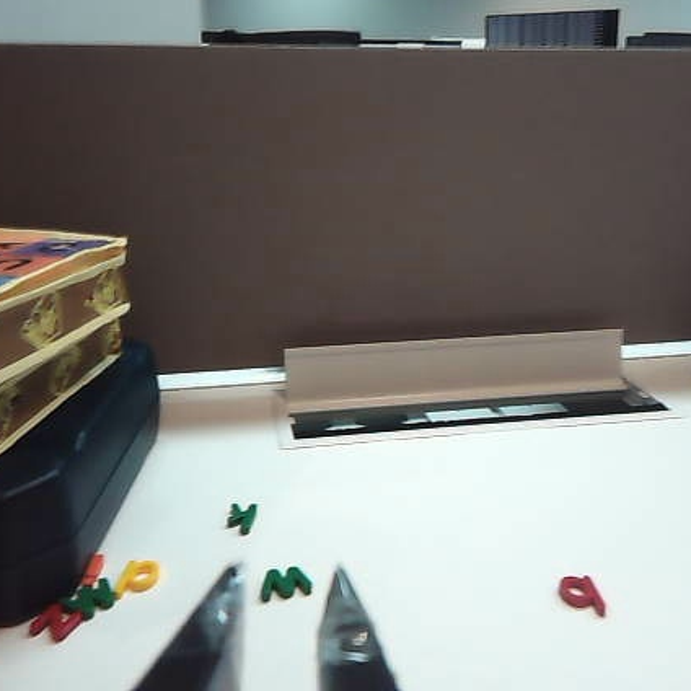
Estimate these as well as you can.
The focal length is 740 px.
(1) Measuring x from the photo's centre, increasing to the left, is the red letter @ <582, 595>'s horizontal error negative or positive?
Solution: Negative
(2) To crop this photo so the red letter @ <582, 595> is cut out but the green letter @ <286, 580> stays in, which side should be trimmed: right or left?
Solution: Right
